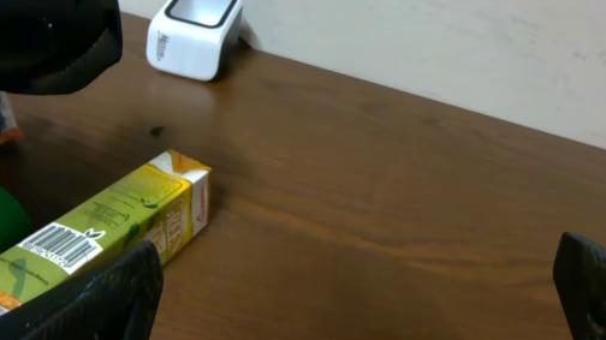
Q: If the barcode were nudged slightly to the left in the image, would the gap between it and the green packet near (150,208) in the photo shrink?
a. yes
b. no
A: b.
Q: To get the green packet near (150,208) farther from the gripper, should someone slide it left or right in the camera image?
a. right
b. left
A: b.
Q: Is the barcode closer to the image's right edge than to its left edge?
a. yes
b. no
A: b.
